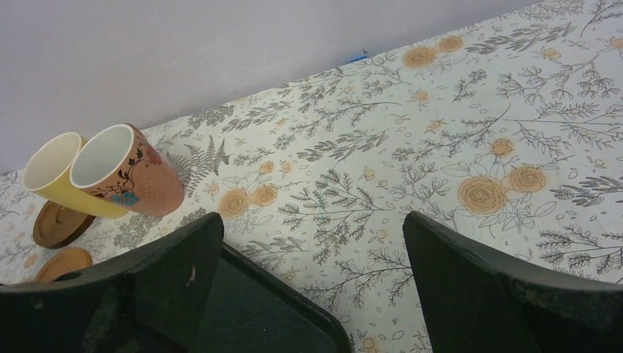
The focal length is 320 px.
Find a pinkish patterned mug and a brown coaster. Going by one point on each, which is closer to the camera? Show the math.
Pinkish patterned mug: pixel (120, 172), depth ~ 31.6 cm
Brown coaster: pixel (72, 259), depth ~ 40.5 cm
Depths: 31.6 < 40.5
Answer: pinkish patterned mug
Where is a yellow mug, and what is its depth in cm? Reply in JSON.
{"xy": [46, 182], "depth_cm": 36.8}
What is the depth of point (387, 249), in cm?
28.7
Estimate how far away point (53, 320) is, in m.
0.054
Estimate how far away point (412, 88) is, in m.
0.374
